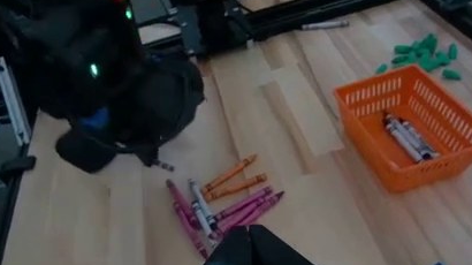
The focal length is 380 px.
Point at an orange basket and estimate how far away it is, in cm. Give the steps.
Location: (402, 92)
Edge pixels: (379, 75), (452, 177)
Apparent size = sqrt((452 - 379)^2 + (177 - 75)^2) = 125 px
Physical size ≈ 15.3 cm
Distance = focal length * physical size / apparent size = 380 * 15.3 / 125 = 46.5 cm
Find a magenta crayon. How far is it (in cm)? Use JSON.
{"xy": [266, 191], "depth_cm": 45.6}
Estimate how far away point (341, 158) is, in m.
0.47
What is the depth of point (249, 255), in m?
0.08
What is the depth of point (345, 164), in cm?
46.4
